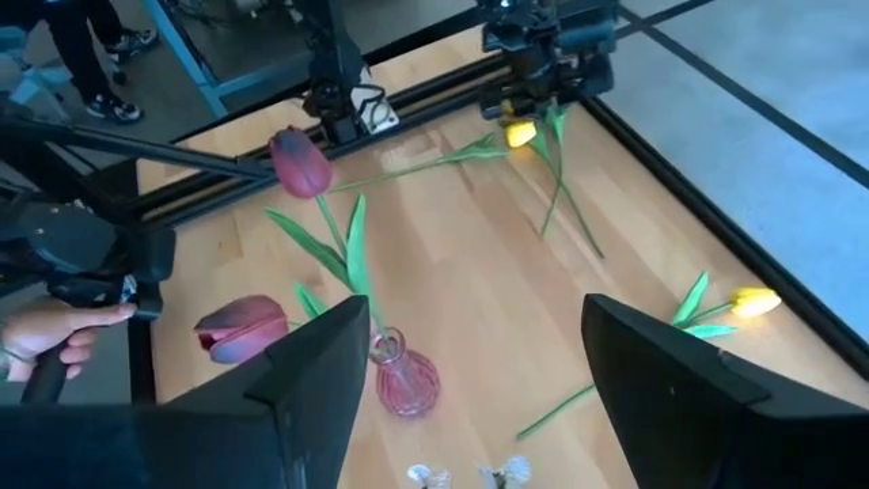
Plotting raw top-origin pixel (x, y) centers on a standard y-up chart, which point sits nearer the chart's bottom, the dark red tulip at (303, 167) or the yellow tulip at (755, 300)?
The dark red tulip
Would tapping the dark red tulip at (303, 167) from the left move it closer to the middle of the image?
Yes
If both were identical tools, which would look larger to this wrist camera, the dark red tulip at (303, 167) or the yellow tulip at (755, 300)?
The dark red tulip
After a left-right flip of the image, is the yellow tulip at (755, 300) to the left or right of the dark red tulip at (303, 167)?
Left
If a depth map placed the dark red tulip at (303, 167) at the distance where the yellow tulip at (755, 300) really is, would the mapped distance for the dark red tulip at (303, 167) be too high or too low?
Too high
